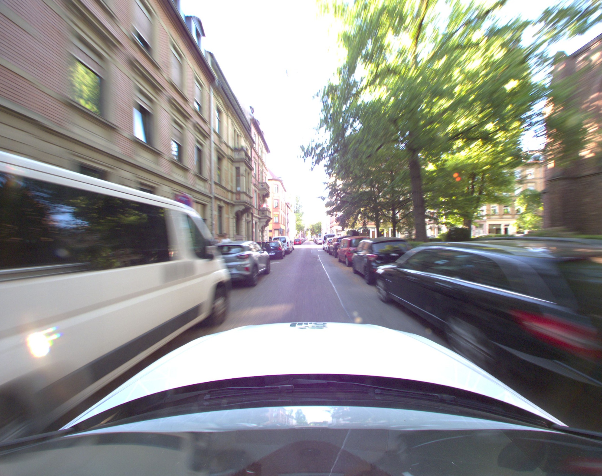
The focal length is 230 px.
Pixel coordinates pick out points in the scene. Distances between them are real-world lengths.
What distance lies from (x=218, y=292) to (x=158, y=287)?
165 centimetres

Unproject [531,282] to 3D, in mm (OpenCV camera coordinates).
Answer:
(2138, 423, 2127)

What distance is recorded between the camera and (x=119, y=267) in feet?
6.84

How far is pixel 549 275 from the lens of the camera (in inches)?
82.8

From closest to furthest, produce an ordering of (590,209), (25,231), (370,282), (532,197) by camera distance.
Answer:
(25,231) → (370,282) → (590,209) → (532,197)

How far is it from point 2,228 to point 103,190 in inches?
31.2

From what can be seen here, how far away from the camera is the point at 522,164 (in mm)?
10920

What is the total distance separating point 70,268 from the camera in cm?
167

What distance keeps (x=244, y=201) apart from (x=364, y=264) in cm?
1346

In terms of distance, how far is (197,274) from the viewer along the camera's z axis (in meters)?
3.44

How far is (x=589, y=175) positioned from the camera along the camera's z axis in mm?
14532

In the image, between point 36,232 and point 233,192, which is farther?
point 233,192

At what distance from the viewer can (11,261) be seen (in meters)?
1.35

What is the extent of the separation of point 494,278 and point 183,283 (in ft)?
12.6

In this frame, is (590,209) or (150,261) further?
(590,209)

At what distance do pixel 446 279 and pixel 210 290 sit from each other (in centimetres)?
361

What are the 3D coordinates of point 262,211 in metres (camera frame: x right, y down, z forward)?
(-5.58, -3.22, 29.33)

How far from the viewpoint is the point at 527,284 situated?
6.89 ft

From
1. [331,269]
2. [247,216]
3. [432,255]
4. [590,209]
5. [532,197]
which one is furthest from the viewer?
[532,197]

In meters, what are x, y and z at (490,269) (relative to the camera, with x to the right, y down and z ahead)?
(2.09, 0.36, 2.54)

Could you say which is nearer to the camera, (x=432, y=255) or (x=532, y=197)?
(x=432, y=255)

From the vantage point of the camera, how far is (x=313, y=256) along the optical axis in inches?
739

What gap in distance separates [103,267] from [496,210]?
59001 millimetres
